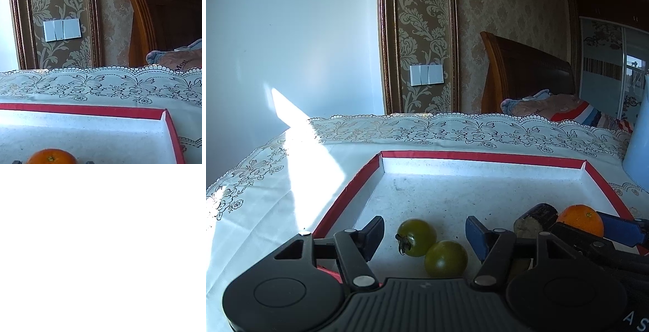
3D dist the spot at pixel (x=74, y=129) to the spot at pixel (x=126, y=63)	101.5 centimeters
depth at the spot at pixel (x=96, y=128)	29.8 centimeters
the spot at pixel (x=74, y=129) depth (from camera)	29.9 centimeters
